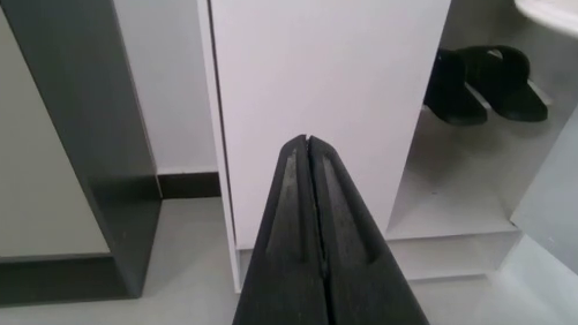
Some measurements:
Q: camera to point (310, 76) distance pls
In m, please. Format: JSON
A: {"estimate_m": 0.415}
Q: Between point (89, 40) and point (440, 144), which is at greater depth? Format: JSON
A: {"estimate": "point (440, 144)"}
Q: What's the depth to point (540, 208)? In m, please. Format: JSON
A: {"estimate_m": 0.566}
